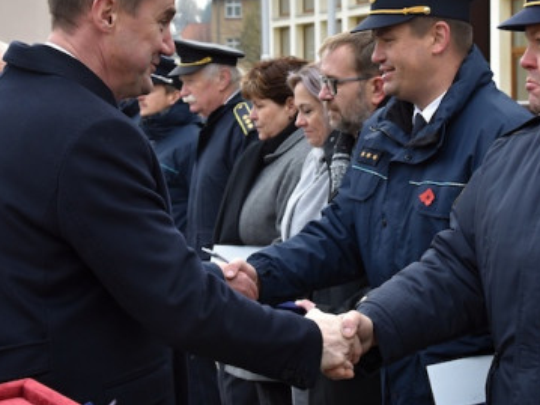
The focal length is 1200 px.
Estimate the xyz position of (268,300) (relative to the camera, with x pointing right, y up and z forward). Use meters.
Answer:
(0.00, -0.32, 3.93)

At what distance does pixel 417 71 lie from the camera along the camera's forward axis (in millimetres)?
3717

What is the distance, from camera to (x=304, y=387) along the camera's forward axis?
10.1ft

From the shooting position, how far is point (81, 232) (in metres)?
2.77

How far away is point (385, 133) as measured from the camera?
12.2ft

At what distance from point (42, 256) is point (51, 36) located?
0.64 meters

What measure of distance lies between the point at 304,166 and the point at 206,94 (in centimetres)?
151

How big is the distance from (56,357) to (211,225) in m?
3.05

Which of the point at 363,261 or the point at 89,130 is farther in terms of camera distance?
the point at 363,261

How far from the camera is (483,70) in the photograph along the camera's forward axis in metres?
3.69

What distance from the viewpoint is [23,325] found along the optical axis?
9.32 feet

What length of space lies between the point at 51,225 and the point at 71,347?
296 mm

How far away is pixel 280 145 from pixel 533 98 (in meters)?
2.46

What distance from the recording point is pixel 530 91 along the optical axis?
2.83 m

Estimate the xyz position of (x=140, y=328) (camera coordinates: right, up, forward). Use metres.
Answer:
(-0.32, -0.31, 2.96)

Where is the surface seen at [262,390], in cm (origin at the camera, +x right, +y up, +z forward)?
(-3, -75, 479)

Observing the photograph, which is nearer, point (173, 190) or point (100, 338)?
point (100, 338)

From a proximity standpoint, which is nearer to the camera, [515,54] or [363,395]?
[363,395]

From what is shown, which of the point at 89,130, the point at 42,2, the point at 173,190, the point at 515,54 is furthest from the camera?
the point at 42,2

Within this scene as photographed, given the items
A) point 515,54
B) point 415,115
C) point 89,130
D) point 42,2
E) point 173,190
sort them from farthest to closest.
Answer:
point 42,2
point 515,54
point 173,190
point 415,115
point 89,130

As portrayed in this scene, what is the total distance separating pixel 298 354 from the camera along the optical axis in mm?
3026

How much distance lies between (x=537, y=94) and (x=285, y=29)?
27985 mm

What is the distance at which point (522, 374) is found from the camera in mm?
2680
